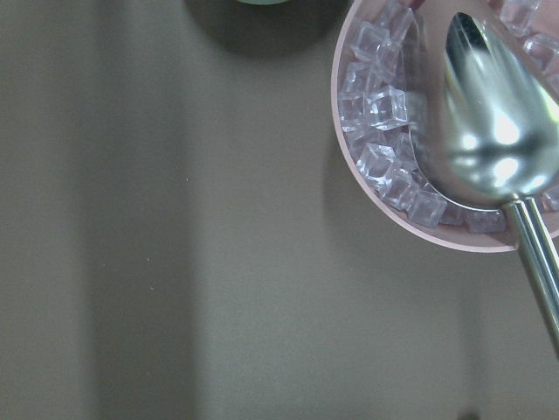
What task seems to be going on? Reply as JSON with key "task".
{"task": "scooping clear cubes from a pink bowl with a metal spoon"}
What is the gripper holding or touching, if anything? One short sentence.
No gripper fingers are visible, so it can't be seen whether the gripper is holding the metal spoon whose handle runs out of frame.
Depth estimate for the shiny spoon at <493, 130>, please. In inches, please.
Around 9.7 in.
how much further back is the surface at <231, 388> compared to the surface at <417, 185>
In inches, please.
Close to 2.9 in.
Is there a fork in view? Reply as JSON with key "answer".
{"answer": "no"}
